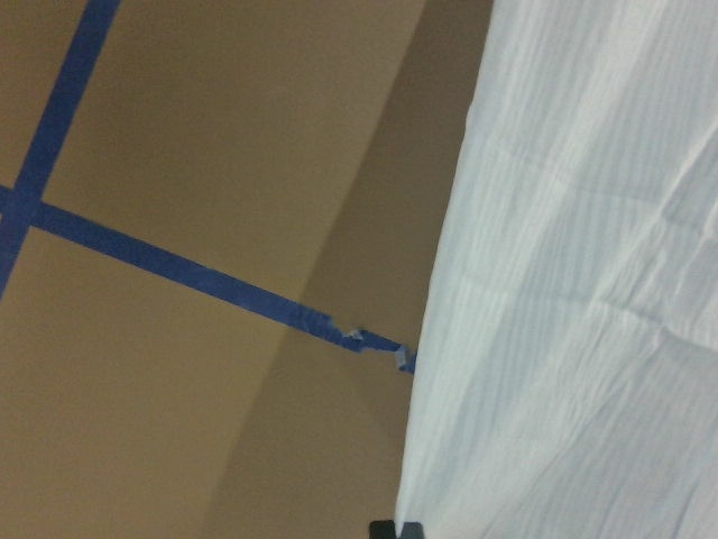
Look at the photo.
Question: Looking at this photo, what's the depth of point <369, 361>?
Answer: 0.212 metres.

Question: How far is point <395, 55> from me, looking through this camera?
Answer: 0.200 metres.

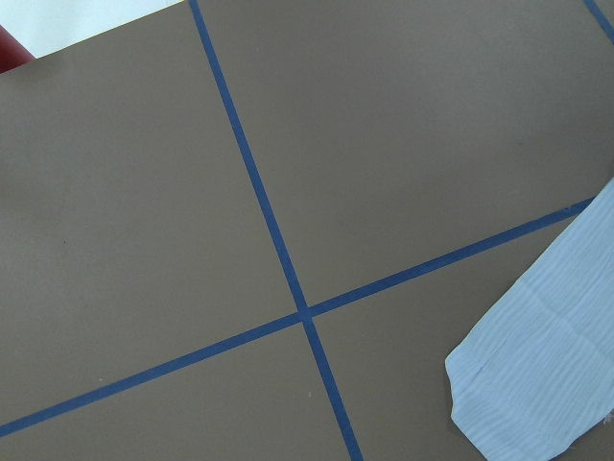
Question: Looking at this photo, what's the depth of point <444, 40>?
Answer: 0.483 metres.

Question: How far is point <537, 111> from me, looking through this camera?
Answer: 0.449 metres.

